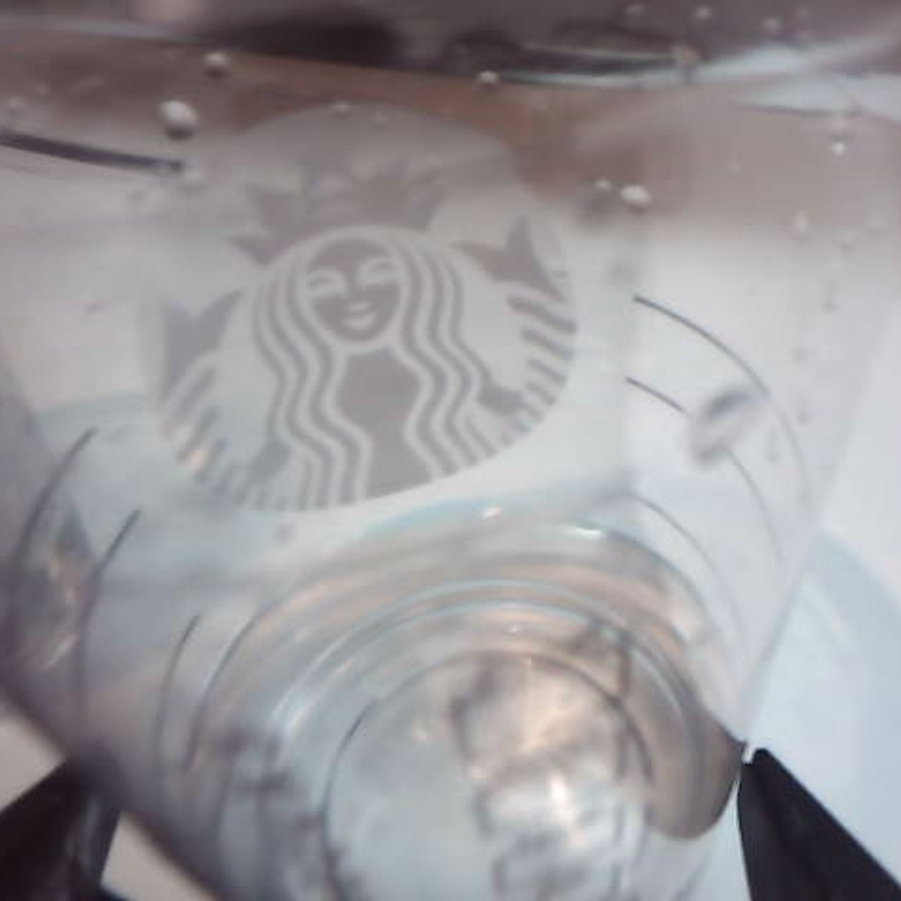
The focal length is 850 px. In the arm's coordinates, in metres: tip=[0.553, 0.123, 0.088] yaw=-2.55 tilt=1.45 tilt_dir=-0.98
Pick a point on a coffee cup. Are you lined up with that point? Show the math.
Coffee cup: pixel (466, 472)
Going straight down, the gripper lands: below the image
Gap right in the image ≈ -0.008 m
Gap up in the image ≈ 0.112 m
Image right, in the arm's axes = (cos(yaw), sin(yaw)) = (cos(-2.55), sin(-2.55)) = (-0.830, -0.558)
Image up, in the arm's axes = (-sin(yaw), cos(yaw)) = (0.558, -0.830)
Move = gap right × image right + gap up × image up = -0.008 × (-0.830, -0.558) + 0.112 × (0.558, -0.830) = (0.069, -0.088) m
New position = tip + move = (0.553, 0.123) + (0.069, -0.088) = (0.622, 0.035) m
Distance to move = √(0.069² + (-0.088)²) = 0.112 m
Lined up (within 0.02 m)? 0.112 ≥ 0.02, so no
